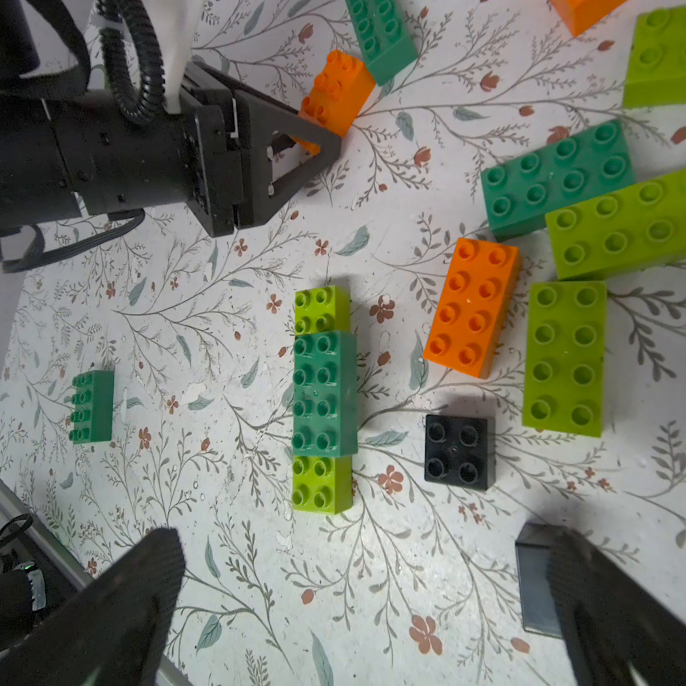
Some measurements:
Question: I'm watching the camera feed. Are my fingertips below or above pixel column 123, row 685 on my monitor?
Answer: above

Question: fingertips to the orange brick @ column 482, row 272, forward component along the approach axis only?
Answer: approx. 12.6 centimeters

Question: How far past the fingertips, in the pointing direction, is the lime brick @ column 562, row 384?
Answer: approx. 8.1 centimeters

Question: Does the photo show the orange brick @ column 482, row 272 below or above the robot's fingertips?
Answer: above

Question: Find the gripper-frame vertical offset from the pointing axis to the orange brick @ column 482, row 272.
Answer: up by 2.7 centimeters

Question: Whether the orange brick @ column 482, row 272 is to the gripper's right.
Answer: yes

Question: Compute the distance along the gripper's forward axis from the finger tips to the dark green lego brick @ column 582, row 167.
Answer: approx. 13.2 centimeters

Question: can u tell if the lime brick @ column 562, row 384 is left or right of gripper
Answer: right

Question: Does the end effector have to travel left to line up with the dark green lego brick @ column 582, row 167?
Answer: no

